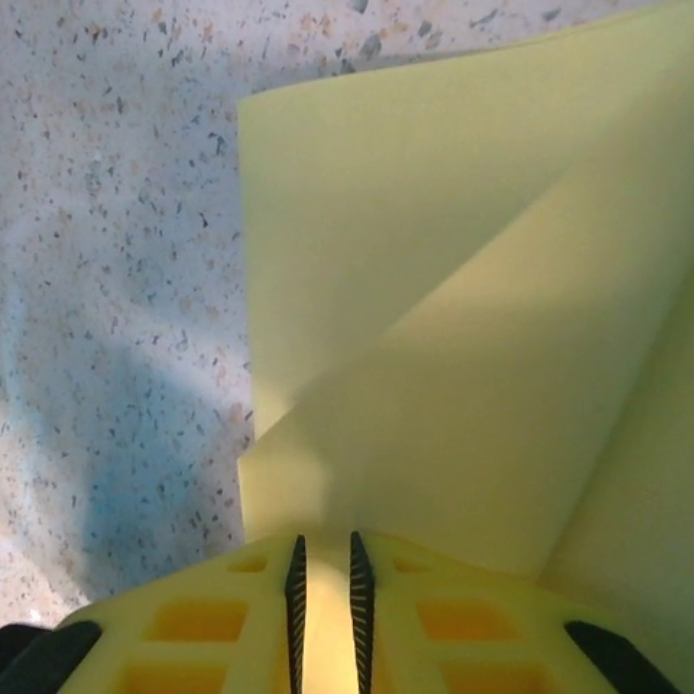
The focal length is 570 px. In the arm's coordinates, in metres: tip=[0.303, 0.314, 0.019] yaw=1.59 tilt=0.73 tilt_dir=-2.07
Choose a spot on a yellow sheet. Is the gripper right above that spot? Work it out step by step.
Yellow sheet: at (477, 230)
Going straight down, the gripper lands at: (336, 558)
Gap right in the picture ≈ 0.025 m
Gap up in the picture ≈ 0.052 m
Picture right, in the arm's axes = (cos(yaw), sin(yaw)) = (cos(1.59), sin(1.59)) = (-0.019, 1.000)
Picture up, in the arm's axes = (-sin(yaw), cos(yaw)) = (-1.000, -0.019)
Move = gap right × picture right + gap up × picture up = 0.025 × (-0.019, 1.000) + 0.052 × (-1.000, -0.019) = (-0.052, 0.024) m
Target = tip + move = (0.303, 0.314) + (-0.052, 0.024) = (0.251, 0.338) m
Length of the move = √((-0.052)² + 0.024²) = 0.057 m
Lined up (within 0.02 m)? 0.057 ≥ 0.02, so no
